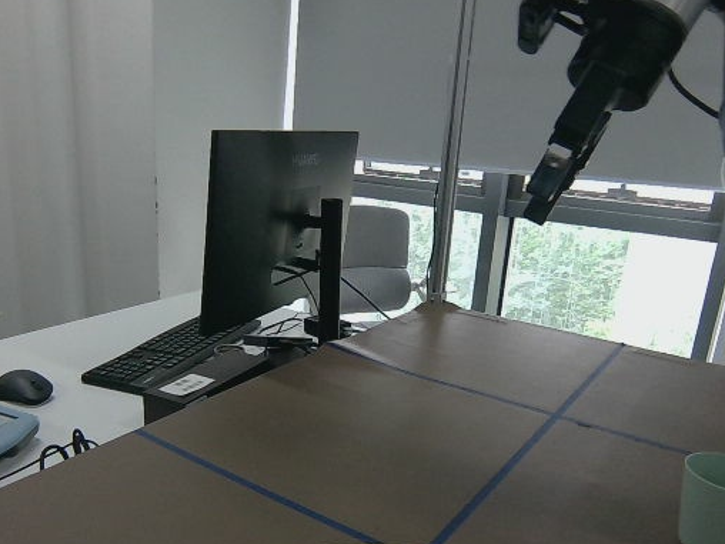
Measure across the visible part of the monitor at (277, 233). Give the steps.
Actual size ~ 32.2 cm
Opposite edges: (273, 309), (284, 132)
Size in pixels = sqrt((284 - 273)**2 + (309 - 132)**2) = 177 px
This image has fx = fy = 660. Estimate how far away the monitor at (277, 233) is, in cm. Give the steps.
Distance = focal length * actual size / size in pixels = 660 * 32.2 / 177 = 120.1 cm
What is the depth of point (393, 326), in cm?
127.9
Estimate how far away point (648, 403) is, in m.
0.976
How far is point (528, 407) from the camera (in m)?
0.947
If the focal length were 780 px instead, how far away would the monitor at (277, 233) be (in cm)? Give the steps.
Distance = focal length * actual size / size in pixels = 780 * 32.2 / 177 = 141.9 cm
